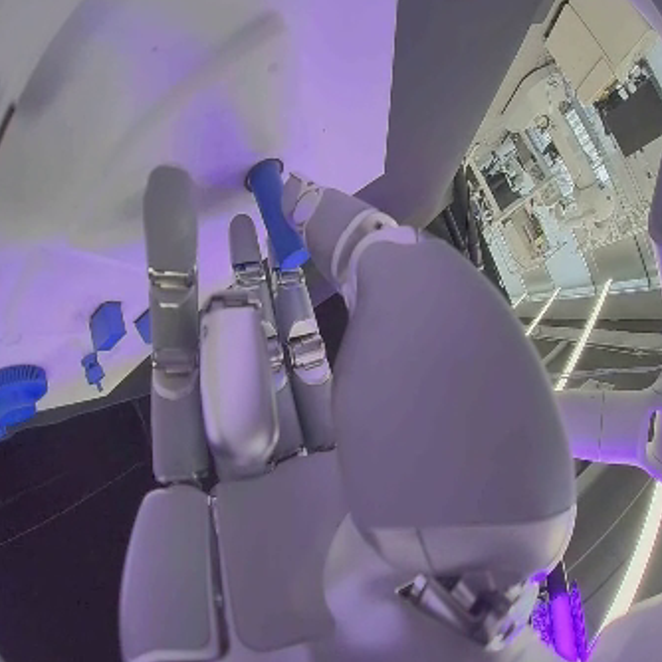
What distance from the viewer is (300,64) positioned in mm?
84

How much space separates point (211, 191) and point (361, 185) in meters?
0.141

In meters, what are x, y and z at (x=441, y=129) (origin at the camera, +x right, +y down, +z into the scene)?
(0.099, -0.145, 0.200)

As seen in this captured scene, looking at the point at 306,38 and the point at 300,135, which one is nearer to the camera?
the point at 306,38

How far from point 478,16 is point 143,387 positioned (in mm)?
508

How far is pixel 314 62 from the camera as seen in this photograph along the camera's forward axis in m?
0.086

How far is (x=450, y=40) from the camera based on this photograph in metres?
0.105

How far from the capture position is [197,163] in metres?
0.096

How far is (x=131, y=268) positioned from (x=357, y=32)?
147 mm

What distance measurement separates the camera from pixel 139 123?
6.5 centimetres

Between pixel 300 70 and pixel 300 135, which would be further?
pixel 300 135

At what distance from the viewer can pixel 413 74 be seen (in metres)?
0.120

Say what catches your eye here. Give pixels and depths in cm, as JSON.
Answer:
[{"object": "blue peg", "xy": [274, 211], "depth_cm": 11.7}]

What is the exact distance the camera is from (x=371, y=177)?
0.212 metres

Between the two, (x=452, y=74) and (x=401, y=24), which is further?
(x=452, y=74)

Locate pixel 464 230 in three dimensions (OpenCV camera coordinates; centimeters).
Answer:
(32.9, -19.3, 58.4)

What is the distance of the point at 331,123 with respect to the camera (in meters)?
0.126

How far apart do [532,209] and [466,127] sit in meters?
3.505
